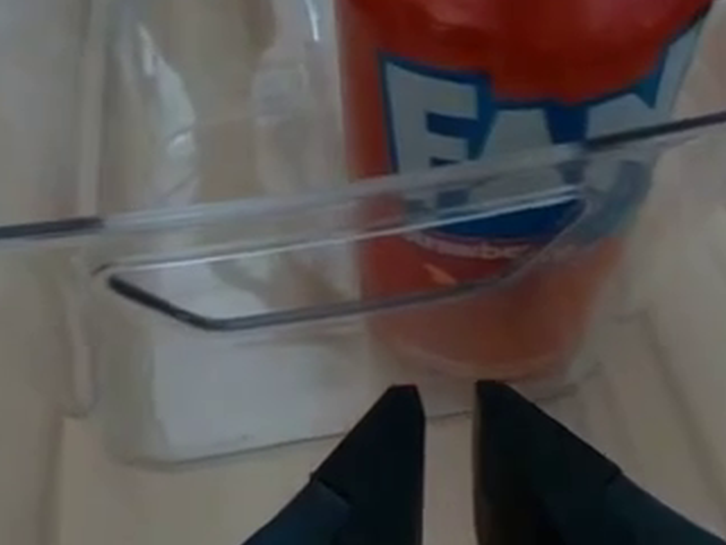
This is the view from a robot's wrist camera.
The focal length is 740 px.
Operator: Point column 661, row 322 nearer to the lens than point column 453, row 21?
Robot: no
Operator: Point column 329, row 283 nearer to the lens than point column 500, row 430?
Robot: no
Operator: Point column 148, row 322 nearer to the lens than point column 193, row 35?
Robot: yes
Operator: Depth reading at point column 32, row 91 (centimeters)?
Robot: 28.0 cm
